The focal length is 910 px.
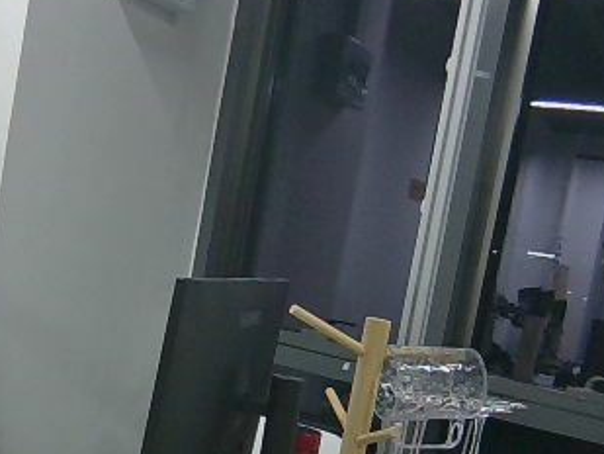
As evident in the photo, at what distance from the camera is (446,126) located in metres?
1.397

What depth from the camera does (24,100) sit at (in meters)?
2.390

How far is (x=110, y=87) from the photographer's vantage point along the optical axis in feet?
8.907

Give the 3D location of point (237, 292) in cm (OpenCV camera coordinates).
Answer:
(-7.8, 7.9, 110.1)

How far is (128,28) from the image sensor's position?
2.766 m

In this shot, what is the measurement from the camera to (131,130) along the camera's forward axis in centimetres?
283.8

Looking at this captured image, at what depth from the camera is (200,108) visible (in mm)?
3178

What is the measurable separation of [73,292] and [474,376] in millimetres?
1943

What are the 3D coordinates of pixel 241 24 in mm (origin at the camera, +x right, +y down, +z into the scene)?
(-219, -712, 3306)

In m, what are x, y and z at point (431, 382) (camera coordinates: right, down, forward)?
(0.127, 0.153, 0.905)

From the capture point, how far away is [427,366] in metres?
0.902

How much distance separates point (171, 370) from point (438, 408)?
0.892ft

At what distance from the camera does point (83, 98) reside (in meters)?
2.607

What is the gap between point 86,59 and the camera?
260.9 centimetres
